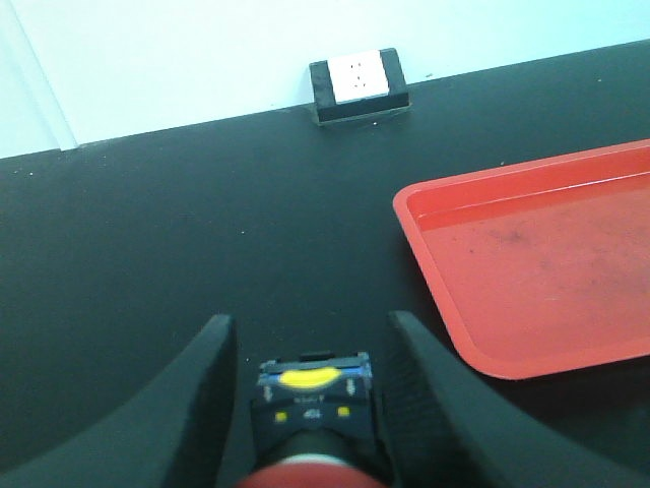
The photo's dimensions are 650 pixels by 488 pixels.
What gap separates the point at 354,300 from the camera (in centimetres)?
46.9

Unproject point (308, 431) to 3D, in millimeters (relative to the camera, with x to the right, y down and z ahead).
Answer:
(-1, 40, 96)

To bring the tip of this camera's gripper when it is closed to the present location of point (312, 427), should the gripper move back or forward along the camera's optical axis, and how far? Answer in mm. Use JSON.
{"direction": "back", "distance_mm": 23}

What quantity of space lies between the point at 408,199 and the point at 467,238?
73 mm

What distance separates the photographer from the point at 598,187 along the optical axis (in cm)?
54.7

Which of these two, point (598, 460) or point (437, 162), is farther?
point (437, 162)

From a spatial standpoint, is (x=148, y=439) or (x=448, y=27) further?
(x=448, y=27)

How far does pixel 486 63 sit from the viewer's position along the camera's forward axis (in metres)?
0.865

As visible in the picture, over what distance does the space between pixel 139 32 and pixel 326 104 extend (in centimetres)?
30.9

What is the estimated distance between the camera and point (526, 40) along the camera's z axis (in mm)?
848

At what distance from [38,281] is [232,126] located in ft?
1.285

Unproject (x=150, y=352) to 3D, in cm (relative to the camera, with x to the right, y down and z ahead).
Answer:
(-14.8, 11.8, 45.6)

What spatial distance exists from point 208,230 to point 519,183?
357mm

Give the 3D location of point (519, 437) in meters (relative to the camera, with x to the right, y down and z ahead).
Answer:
(0.029, 0.030, 0.071)

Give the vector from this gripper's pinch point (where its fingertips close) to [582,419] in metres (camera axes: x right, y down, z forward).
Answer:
(0.182, 0.104, 0.225)

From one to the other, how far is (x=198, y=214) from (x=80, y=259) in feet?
0.476

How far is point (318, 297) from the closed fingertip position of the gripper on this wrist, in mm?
361

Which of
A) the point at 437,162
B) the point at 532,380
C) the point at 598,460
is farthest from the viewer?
the point at 437,162

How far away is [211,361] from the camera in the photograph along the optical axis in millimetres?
92

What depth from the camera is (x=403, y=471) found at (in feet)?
0.343

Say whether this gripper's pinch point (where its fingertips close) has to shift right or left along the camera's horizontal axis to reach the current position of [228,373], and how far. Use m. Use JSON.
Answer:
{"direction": "left", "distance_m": 0.018}

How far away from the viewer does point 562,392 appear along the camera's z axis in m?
0.363

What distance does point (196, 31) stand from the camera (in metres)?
0.789

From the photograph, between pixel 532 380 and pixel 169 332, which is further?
pixel 169 332

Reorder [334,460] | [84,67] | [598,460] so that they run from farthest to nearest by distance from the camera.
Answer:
[84,67] → [334,460] → [598,460]

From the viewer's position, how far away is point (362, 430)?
9.8cm

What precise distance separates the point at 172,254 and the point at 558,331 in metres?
0.398
